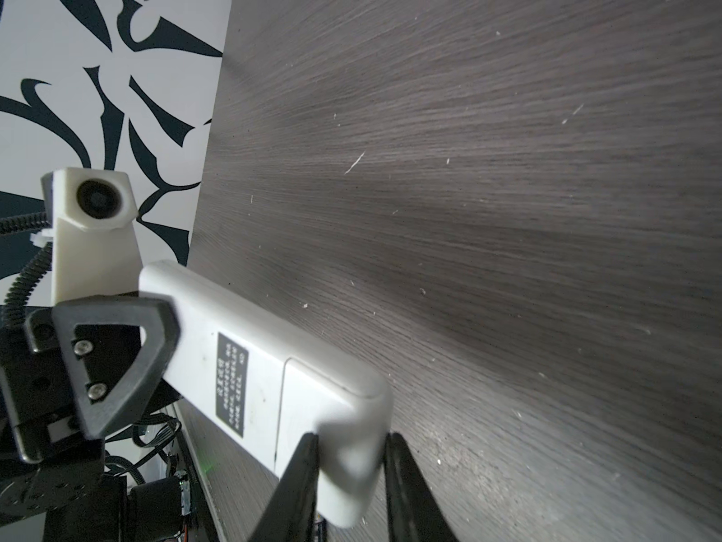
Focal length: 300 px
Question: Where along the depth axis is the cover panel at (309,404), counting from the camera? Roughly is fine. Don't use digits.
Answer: Nine centimetres.

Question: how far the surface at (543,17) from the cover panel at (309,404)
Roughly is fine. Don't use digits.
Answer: Nineteen centimetres.

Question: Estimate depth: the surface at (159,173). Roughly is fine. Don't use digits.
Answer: Fifty-six centimetres.

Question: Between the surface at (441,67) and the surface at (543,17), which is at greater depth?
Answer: The surface at (441,67).

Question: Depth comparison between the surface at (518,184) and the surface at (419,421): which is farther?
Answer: The surface at (419,421).

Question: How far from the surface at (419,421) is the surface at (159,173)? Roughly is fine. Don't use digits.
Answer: Sixty-two centimetres.

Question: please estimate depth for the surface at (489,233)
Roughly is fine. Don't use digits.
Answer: Fifteen centimetres.

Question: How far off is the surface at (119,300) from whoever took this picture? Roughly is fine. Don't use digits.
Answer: Fourteen centimetres.

